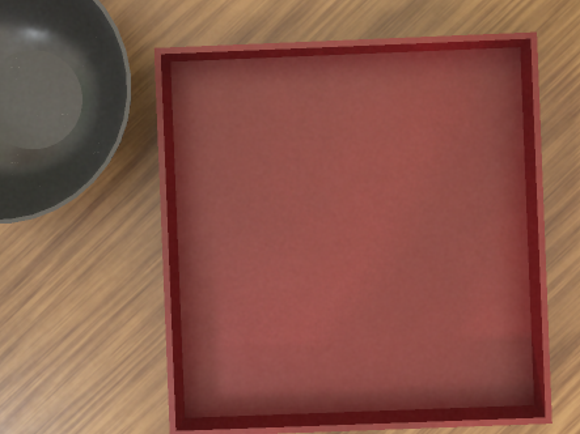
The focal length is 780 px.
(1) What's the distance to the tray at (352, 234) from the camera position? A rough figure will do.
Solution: That's 606 millimetres.
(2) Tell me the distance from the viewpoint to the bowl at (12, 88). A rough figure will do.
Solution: Close to 618 millimetres.
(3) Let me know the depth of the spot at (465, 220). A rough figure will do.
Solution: Estimated at 600 millimetres.
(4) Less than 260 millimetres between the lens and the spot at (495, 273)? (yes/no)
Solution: No.
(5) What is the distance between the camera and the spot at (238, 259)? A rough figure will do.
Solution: Somewhere near 612 millimetres.
